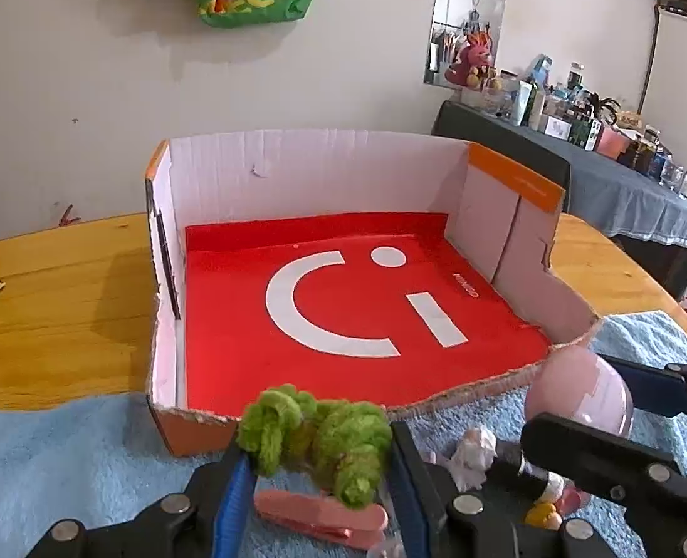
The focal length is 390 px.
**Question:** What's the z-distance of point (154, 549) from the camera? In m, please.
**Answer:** 0.053 m

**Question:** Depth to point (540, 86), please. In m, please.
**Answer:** 1.269 m

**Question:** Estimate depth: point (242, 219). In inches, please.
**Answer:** 12.8 in

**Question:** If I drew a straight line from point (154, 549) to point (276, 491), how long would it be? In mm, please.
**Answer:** 108 mm

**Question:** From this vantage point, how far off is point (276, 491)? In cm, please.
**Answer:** 15.2 cm

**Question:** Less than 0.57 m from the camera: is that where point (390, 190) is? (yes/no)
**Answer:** yes

